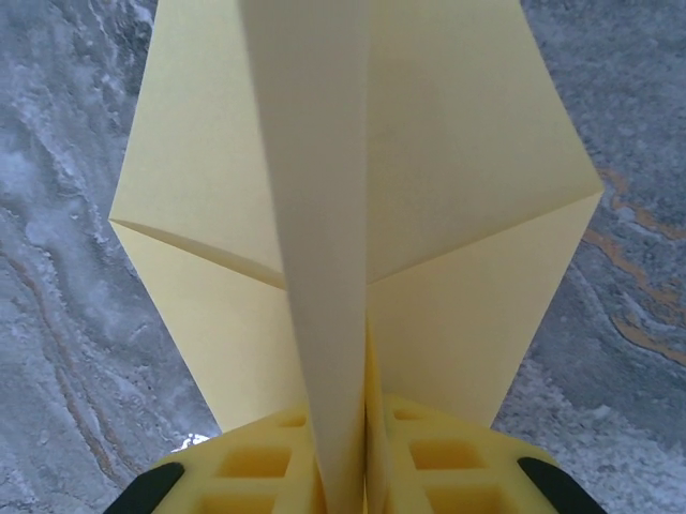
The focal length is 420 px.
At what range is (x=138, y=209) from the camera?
90 millimetres

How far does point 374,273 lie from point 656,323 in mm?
58

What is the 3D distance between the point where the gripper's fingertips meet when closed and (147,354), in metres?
0.051

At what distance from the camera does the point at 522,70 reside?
0.261ft

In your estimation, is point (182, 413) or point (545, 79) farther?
point (182, 413)

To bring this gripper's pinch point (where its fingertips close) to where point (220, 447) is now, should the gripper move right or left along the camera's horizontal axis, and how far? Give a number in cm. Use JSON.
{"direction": "left", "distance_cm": 2.2}

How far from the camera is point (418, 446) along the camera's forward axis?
0.069 m

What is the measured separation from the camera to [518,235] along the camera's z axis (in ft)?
0.275

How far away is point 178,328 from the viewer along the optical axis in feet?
0.316

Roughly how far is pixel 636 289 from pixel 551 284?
0.054 feet

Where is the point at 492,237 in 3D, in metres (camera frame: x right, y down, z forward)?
(0.030, -0.004, 0.084)

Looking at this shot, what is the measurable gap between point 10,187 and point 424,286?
0.101m

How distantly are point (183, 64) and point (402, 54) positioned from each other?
0.044m

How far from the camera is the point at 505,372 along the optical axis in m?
0.091

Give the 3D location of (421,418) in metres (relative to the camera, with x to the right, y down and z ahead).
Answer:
(0.014, 0.029, 0.076)

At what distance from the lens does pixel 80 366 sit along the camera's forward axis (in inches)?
4.09

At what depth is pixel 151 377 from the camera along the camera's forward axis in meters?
0.102

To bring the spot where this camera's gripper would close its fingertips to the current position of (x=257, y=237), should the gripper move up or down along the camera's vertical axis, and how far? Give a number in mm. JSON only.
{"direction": "up", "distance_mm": 40}

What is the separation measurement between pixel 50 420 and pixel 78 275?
0.132 feet

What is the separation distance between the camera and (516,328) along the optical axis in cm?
8.9

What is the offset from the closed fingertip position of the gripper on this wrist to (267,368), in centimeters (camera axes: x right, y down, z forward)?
(-1.8, -1.0, 0.1)

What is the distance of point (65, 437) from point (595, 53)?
150mm

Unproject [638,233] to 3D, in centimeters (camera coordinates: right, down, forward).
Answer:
(5.9, -0.5, 8.3)

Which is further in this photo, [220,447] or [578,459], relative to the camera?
[578,459]

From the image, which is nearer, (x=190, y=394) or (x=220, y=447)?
(x=220, y=447)
